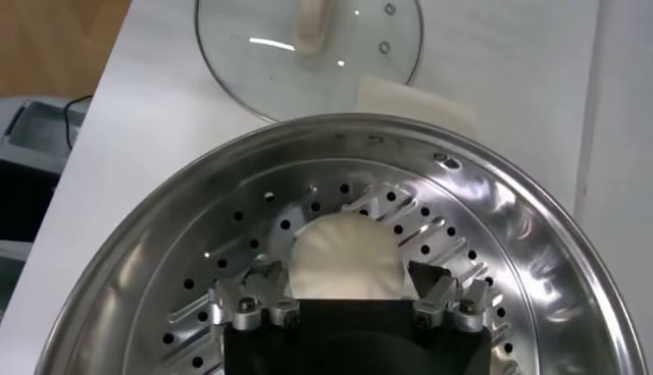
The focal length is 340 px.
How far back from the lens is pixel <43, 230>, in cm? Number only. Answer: 35.0
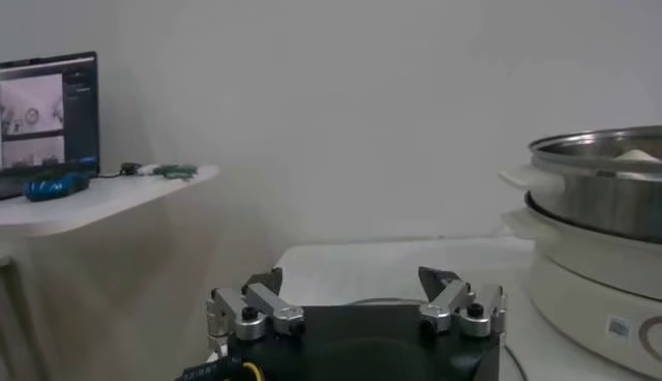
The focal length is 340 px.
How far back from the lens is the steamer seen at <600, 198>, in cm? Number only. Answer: 32.5
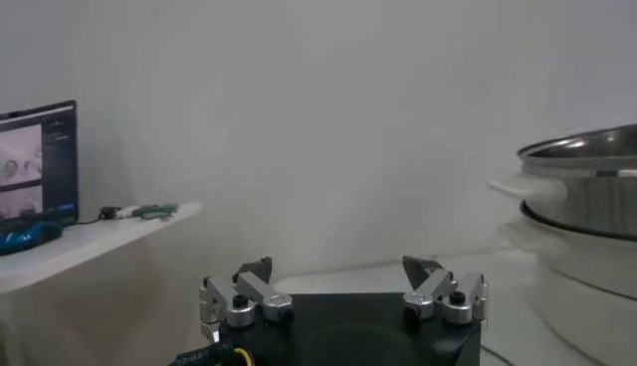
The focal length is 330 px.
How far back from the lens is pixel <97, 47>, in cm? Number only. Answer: 72.8
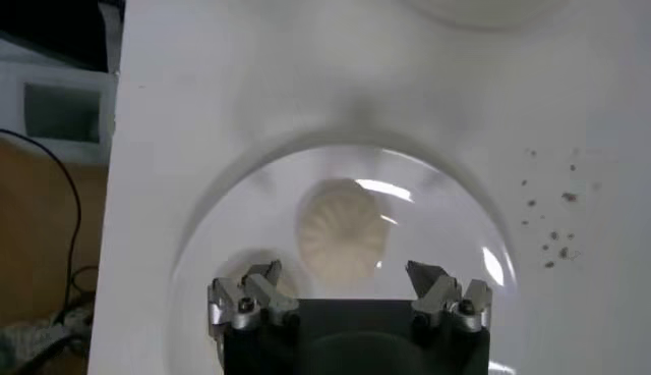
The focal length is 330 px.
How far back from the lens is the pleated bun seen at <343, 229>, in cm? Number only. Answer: 30.8
